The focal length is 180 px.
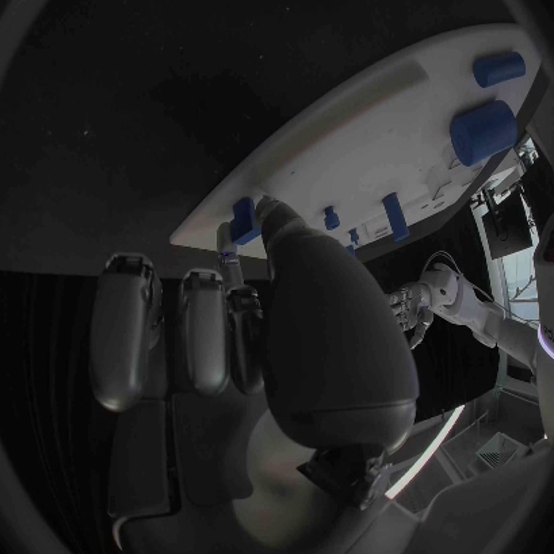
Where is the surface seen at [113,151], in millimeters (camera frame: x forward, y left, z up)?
(65, 92, 56)

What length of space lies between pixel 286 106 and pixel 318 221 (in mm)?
108

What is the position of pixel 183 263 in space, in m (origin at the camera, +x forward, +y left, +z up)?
(0.235, 0.132, 0.014)

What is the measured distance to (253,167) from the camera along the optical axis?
0.11 metres

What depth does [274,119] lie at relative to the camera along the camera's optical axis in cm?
8.8

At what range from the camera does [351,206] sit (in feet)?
0.54

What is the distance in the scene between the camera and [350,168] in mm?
109

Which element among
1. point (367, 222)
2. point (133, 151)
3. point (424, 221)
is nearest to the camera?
point (133, 151)

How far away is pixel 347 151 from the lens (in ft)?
0.30

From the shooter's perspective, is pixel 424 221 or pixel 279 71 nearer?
pixel 279 71

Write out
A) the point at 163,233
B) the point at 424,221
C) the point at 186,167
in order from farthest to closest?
the point at 424,221, the point at 163,233, the point at 186,167

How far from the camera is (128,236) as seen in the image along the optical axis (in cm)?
13.7

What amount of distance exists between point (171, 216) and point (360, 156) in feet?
0.50

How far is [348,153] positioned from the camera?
95mm

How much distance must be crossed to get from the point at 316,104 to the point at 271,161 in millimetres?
37

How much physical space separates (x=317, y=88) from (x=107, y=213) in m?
0.17

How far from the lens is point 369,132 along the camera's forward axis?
0.08m

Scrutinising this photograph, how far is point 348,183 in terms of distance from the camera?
0.12 m

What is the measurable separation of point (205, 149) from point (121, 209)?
8.2cm

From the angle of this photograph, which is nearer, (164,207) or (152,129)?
(152,129)

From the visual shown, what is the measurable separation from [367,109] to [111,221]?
19.3cm

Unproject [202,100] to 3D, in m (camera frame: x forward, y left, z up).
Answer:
(0.067, 0.035, 0.068)

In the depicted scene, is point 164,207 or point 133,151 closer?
point 133,151
